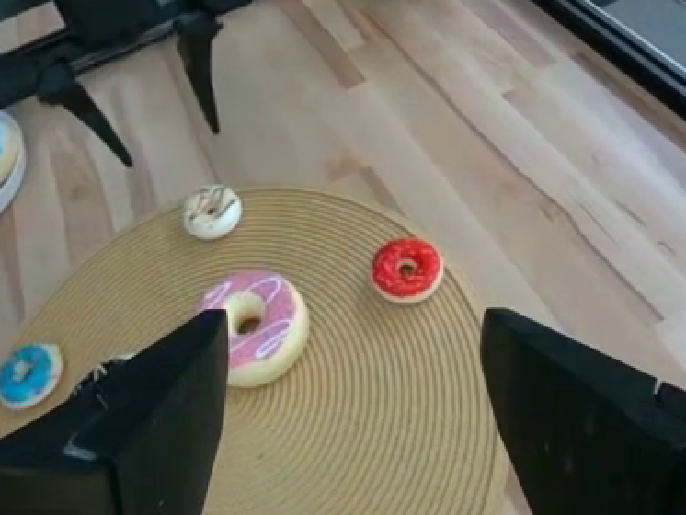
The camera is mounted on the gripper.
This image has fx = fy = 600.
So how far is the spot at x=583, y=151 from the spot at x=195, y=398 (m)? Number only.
0.453
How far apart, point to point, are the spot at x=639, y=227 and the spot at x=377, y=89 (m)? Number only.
0.251
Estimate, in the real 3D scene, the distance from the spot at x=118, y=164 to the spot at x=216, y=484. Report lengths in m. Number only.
0.319
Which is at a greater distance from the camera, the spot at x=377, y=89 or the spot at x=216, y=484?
spot at x=377, y=89
